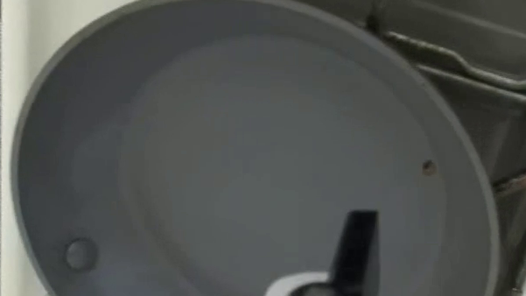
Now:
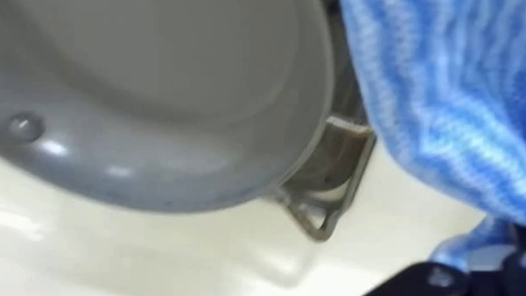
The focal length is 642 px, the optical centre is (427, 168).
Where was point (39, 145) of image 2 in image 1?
out of view
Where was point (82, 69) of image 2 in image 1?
[218, 275]
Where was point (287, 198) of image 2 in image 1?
out of view
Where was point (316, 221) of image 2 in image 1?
out of view
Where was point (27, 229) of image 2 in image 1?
out of view
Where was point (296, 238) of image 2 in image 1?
out of view
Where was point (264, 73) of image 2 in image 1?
[408, 266]
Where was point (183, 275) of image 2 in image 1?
out of view
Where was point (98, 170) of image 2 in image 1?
out of view
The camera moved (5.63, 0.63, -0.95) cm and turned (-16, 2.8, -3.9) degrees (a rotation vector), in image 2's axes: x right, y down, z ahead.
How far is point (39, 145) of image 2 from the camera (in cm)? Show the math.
In image 1: out of view, so can't triangulate
Depth by eye ≈ 33.1 cm
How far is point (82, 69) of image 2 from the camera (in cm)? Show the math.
In image 1: (218, 275)
Lens distortion: small
With the camera's turn undone = (218, 275) rotated by (16, -2.8, 3.9) degrees = (183, 79)
Shift in x = 183 - 82 = 101 px
Pixels from centre = 183 - 427 = -244 px
Depth = (focal length × move right - pixels from centre × move ahead) / shift = (642 × 5.63 - (-244) × (-0.95)) / 101 = (3614.46 - 231.8) / 101 = 3382.66 / 101 = 33.5 cm
